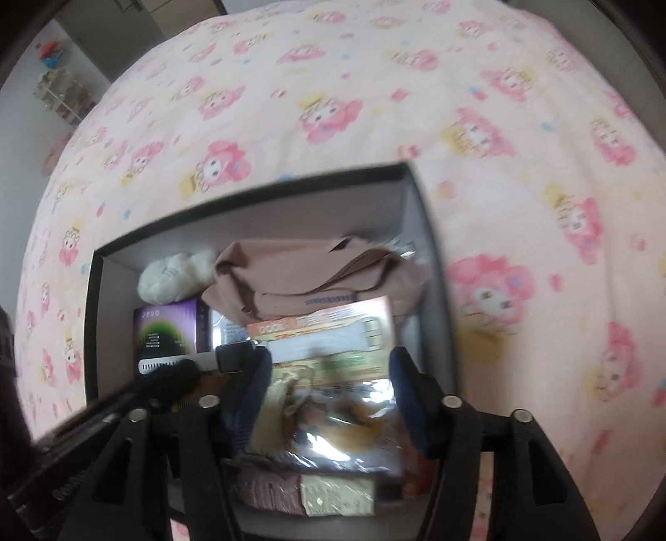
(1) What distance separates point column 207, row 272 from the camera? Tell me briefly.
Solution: Around 219 mm.
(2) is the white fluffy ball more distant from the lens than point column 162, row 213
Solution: No.
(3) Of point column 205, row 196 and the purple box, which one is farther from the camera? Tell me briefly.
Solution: Point column 205, row 196, I'd say.
